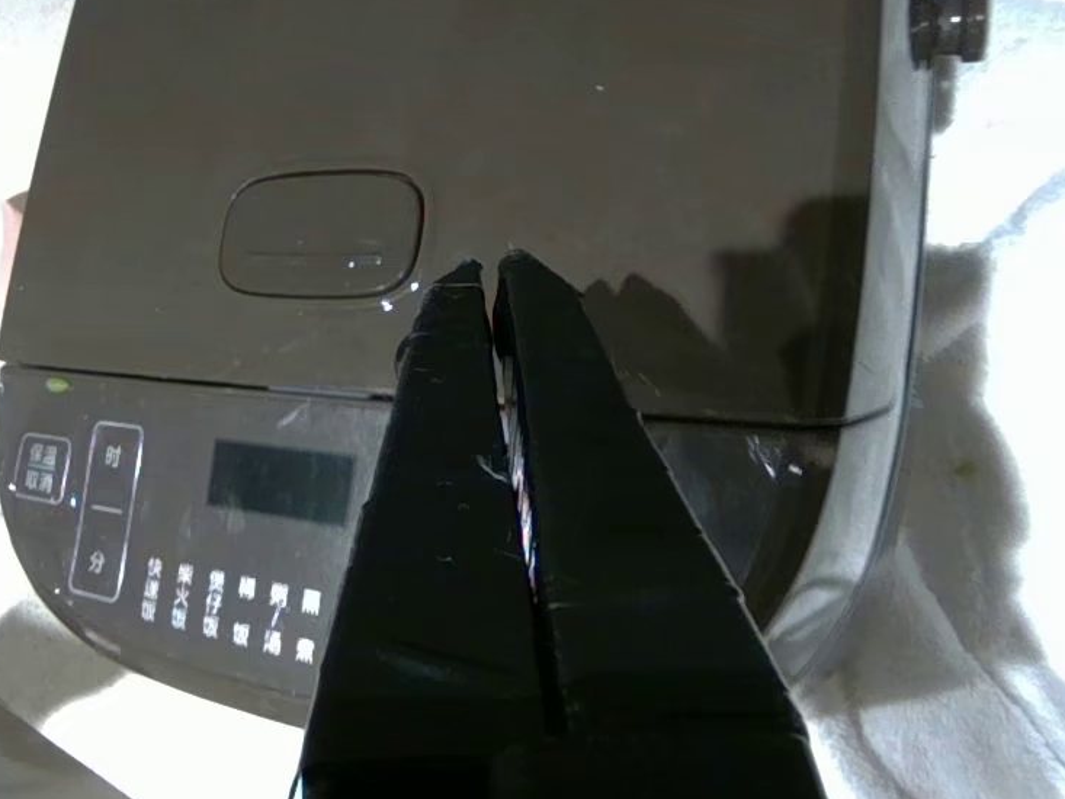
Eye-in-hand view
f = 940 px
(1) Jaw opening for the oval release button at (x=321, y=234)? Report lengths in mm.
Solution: 34
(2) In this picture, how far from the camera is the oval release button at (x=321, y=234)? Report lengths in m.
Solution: 0.233
